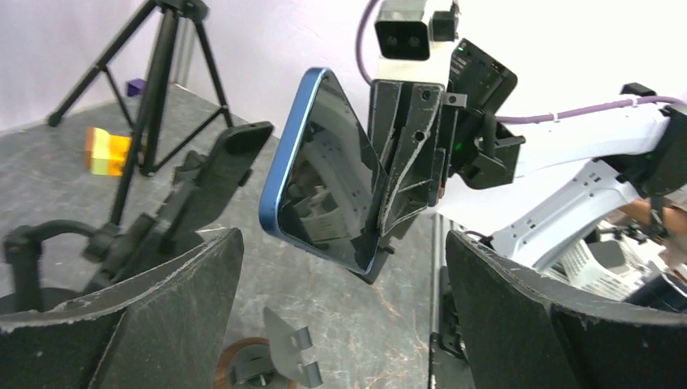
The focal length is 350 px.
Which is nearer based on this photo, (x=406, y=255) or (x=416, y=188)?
(x=416, y=188)

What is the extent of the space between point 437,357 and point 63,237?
0.533 metres

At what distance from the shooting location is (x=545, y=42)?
679 mm

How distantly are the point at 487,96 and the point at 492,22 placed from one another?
442mm

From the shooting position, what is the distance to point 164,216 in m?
0.233

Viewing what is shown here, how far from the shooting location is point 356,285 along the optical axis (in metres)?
0.578

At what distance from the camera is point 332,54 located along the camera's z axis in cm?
76.9

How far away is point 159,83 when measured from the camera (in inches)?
16.00

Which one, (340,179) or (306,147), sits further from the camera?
(340,179)

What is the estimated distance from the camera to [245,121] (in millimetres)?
838

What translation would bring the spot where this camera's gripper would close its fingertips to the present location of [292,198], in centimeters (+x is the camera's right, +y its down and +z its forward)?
(-1.9, -1.8, -2.1)

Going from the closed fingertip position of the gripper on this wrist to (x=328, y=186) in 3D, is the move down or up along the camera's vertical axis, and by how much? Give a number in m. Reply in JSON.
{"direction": "up", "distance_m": 0.022}

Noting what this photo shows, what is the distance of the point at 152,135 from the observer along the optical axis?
51.2 centimetres

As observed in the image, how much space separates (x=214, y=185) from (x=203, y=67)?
2.109ft

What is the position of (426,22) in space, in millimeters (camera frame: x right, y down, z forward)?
(56, -125, 252)

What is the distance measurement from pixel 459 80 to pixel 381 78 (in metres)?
0.091

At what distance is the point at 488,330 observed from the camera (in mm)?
103

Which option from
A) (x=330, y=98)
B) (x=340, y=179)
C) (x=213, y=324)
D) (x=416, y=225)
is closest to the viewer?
(x=213, y=324)

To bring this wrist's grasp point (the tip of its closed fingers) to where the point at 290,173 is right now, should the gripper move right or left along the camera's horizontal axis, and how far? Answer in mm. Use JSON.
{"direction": "left", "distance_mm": 19}

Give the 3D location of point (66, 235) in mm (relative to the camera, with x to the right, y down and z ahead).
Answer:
(-348, 49, 427)

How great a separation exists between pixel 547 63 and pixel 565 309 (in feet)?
2.540

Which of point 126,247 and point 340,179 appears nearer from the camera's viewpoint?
point 340,179

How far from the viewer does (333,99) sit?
0.147 m

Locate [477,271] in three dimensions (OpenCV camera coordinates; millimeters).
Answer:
(41, 24, 111)

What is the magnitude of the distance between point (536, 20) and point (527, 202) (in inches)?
15.69

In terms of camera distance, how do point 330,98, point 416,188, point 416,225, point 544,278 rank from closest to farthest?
1. point 544,278
2. point 330,98
3. point 416,188
4. point 416,225

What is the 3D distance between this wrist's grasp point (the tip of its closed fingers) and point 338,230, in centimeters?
2.8
